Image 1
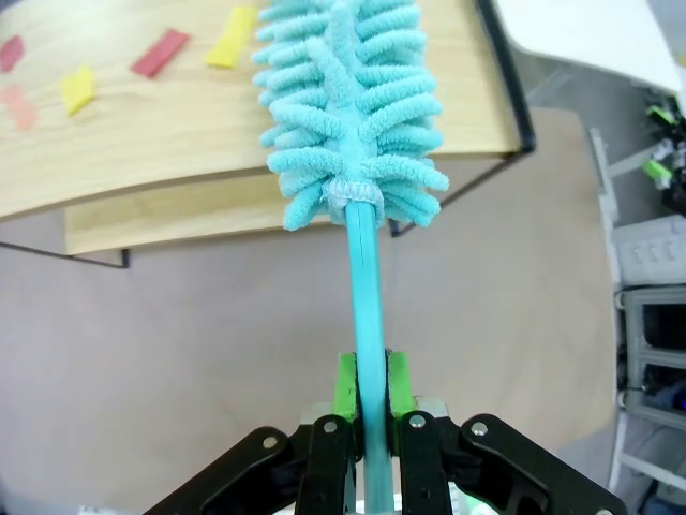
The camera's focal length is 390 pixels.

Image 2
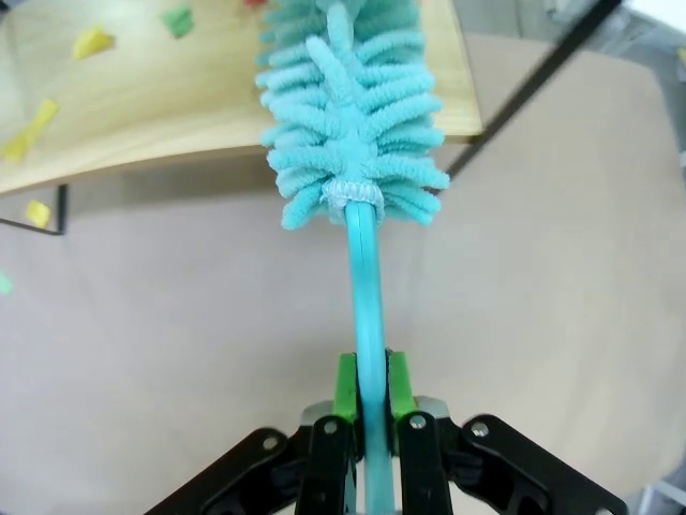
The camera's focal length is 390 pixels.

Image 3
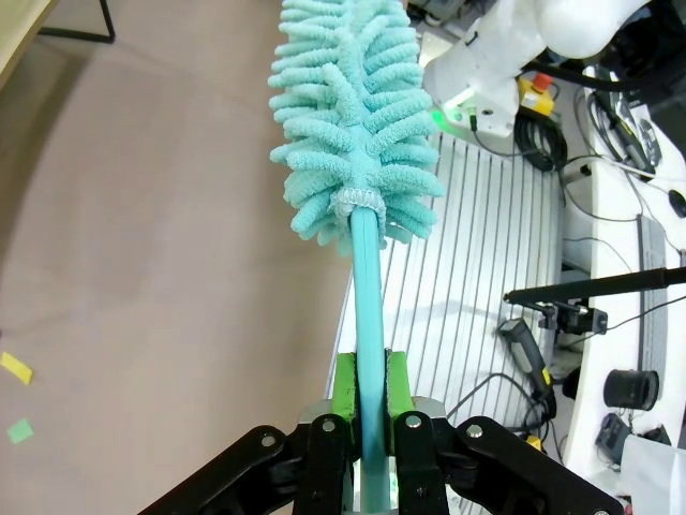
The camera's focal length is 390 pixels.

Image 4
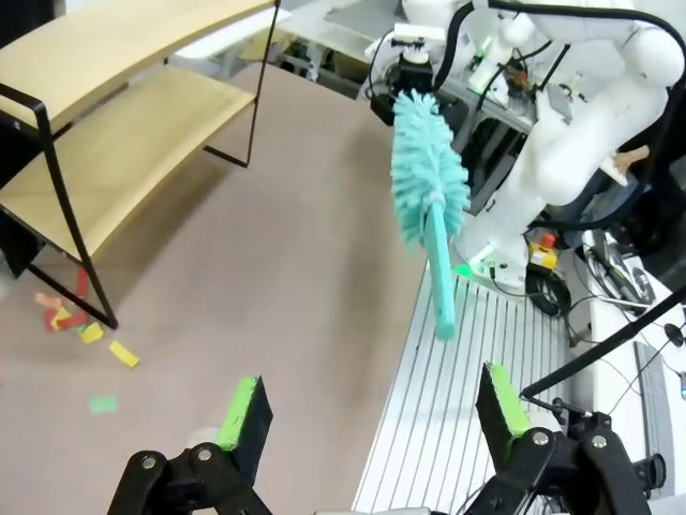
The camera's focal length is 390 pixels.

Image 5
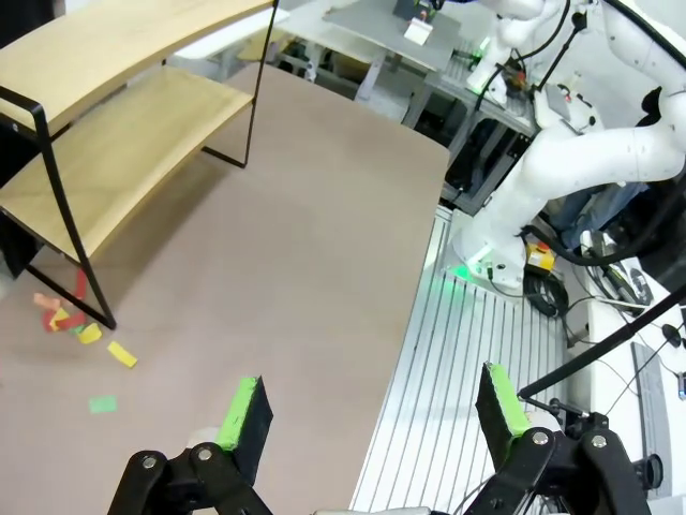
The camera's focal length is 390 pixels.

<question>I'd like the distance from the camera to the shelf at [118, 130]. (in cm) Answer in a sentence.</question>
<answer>The camera sees the shelf at [118, 130] at a depth of 47.4 centimeters.</answer>
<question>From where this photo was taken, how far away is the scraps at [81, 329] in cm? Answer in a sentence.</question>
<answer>Seen from the camera, the scraps at [81, 329] lie at a depth of 45.9 centimeters.</answer>
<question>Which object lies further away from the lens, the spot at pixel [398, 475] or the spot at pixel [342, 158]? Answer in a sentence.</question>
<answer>When the spot at pixel [398, 475] and the spot at pixel [342, 158] are compared by camera distance, the farther is the spot at pixel [342, 158].</answer>
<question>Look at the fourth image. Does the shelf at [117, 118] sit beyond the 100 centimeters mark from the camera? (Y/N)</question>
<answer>N</answer>
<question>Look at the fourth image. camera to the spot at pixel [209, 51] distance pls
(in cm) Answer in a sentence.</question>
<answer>The camera sees the spot at pixel [209, 51] at a depth of 96.6 centimeters.</answer>
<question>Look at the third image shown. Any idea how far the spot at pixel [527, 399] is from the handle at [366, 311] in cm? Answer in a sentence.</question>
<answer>The 3D distance between the spot at pixel [527, 399] and the handle at [366, 311] comes to 69.7 centimeters.</answer>
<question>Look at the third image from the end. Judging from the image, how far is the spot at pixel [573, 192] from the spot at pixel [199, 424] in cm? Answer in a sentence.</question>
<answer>The actual distance between the spot at pixel [573, 192] and the spot at pixel [199, 424] is close to 85.1 centimeters.</answer>
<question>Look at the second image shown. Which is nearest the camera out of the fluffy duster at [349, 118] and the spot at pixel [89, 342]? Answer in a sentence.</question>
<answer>Comparing the fluffy duster at [349, 118] with the spot at pixel [89, 342], the nearer to the camera is the fluffy duster at [349, 118].</answer>
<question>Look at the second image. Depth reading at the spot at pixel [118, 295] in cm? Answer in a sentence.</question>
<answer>The camera is separated from the spot at pixel [118, 295] by 35.1 centimeters.</answer>
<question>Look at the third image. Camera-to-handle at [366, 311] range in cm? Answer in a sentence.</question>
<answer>From where the picture was taken, the handle at [366, 311] is about 14.1 centimeters away.</answer>
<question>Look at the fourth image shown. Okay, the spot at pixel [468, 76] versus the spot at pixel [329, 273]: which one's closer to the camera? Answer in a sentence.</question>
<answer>Between the spot at pixel [468, 76] and the spot at pixel [329, 273], the one that comes first in depth is the spot at pixel [329, 273].</answer>
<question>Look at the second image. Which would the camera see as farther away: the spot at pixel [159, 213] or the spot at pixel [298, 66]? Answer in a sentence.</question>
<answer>Checking the spot at pixel [159, 213] against the spot at pixel [298, 66], the farther from the camera turns out to be the spot at pixel [159, 213].</answer>
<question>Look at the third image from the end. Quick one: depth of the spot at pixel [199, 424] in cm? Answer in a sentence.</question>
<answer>Along the camera's viewing axis, the spot at pixel [199, 424] is 38.0 centimeters out.</answer>
